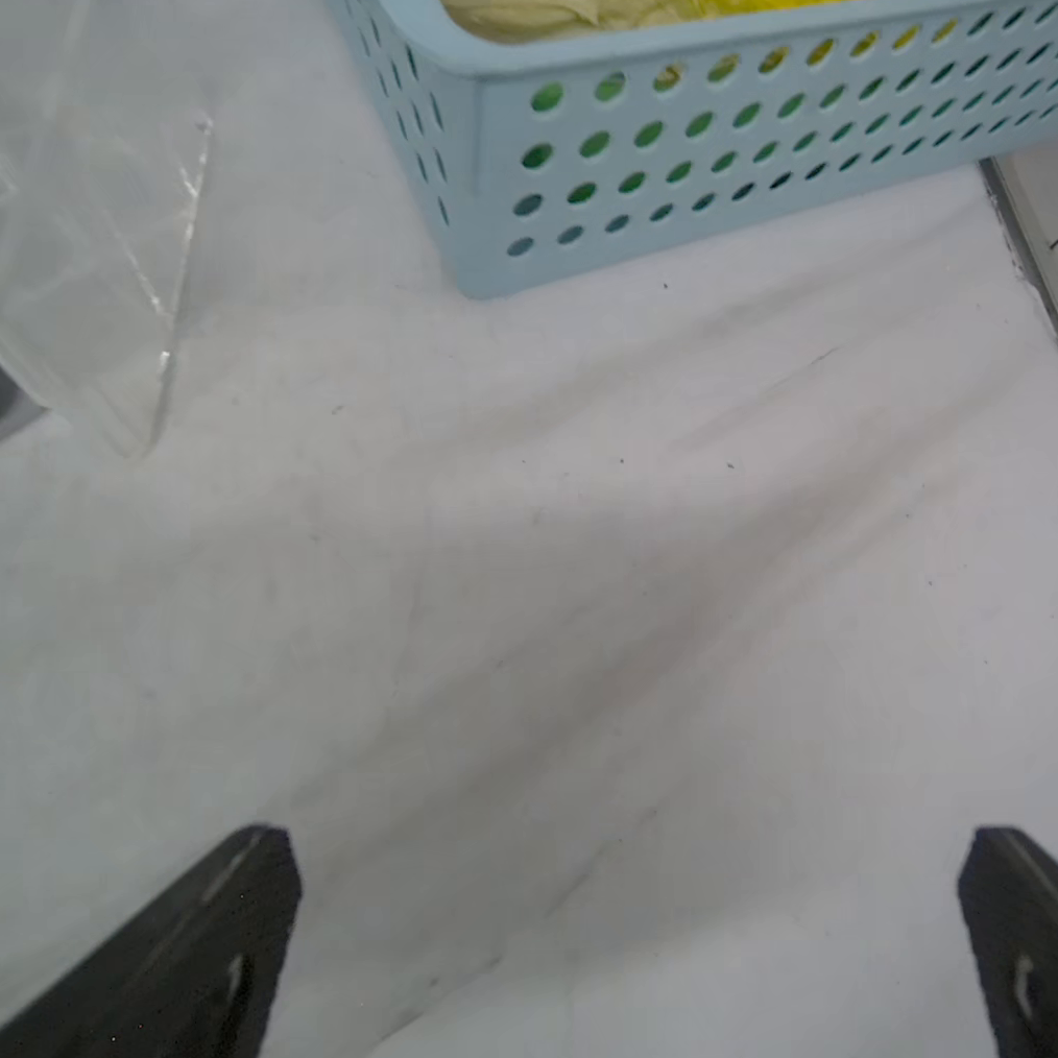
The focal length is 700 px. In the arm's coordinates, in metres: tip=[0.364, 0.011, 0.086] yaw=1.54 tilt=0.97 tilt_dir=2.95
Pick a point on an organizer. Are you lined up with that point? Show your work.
Organizer: pixel (598, 148)
Going straight down, the gripper lands at: (556, 863)
Gap right in the image ≈ -0.006 m, ignoring height (the point only appears right of the landing spot because of the viewpoint)
Gap up in the image ≈ 0.143 m
Image right, in the arm's axes = (cos(yaw), sin(yaw)) = (cos(1.54), sin(1.54)) = (0.031, 1.000)
Image up, in the arm's axes = (-sin(yaw), cos(yaw)) = (-1.000, 0.031)
Move = gap right × image right + gap up × image up = -0.006 × (0.031, 1.000) + 0.143 × (-1.000, 0.031) = (-0.143, -0.002) m
Target = tip + move = (0.364, 0.011) + (-0.143, -0.002) = (0.221, 0.009) m
Distance to move = √((-0.143)² + (-0.002)²) = 0.143 m
Lined up (within 0.02 m)? 0.143 ≥ 0.02, so no
